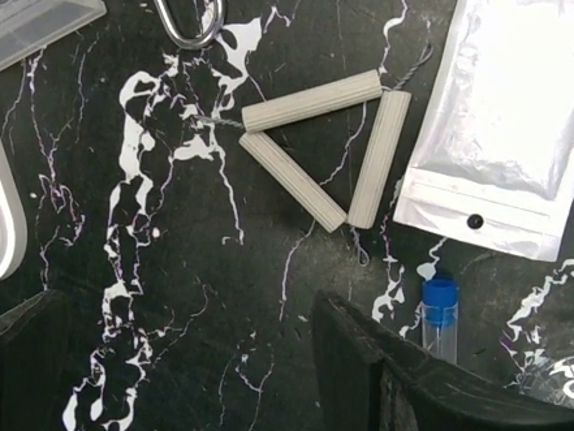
Prompt: Going straight to the white triangle at pixel (320, 158) from the white pouch at pixel (527, 100), does the wrist move toward the image's left or right side?
Response: left

Prompt: Assuming x increases rightward, does the white pouch at pixel (527, 100) have a smaller x-coordinate than the image's centre pixel?
Response: no

Prompt: If the camera were rotated 180 degrees about its viewing axis, would the white triangle at pixel (320, 158) appear to the right of the gripper?
Response: no

